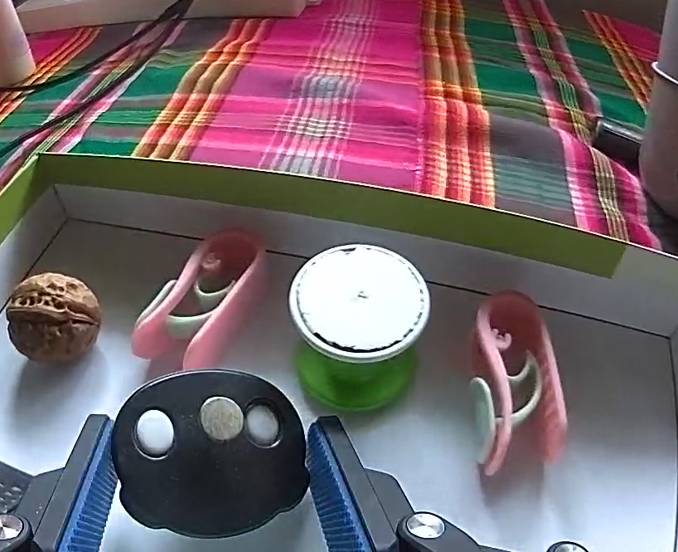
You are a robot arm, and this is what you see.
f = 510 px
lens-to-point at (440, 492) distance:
124 mm
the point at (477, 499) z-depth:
123 mm
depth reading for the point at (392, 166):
210 mm
